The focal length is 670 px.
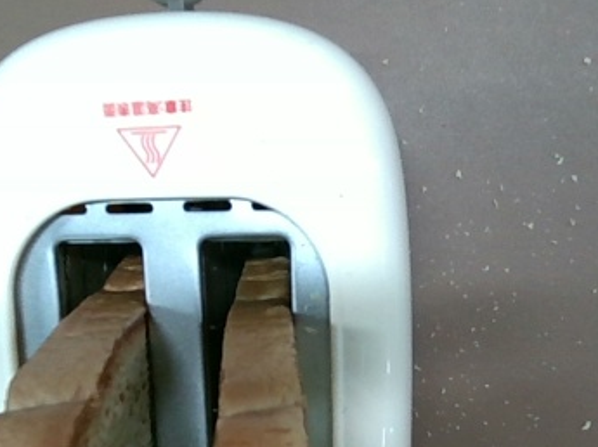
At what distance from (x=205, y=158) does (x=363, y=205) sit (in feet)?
0.14

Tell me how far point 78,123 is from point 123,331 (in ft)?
0.19

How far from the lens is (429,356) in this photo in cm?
33.7

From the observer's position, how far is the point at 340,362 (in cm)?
17.9

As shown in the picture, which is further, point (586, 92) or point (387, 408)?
point (586, 92)

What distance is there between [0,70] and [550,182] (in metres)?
0.25

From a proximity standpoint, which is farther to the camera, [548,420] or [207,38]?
[548,420]

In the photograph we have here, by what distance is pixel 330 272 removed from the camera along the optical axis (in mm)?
179

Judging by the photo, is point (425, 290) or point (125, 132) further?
point (425, 290)

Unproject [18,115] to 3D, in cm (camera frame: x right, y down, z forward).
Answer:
(-7.5, -2.8, 18.5)

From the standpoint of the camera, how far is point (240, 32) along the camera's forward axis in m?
0.19

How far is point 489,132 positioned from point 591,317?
0.10 m

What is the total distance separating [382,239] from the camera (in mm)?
182

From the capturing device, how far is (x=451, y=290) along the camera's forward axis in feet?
1.10

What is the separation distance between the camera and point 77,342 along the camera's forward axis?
0.16m

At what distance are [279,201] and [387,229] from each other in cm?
3.0

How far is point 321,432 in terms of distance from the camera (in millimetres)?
181

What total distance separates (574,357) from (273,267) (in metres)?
0.20

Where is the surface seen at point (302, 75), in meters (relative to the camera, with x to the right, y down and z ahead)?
(0.001, -0.038, 0.182)

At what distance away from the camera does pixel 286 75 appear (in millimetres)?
182

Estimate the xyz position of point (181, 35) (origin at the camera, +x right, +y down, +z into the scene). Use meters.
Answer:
(-0.031, -0.049, 0.185)
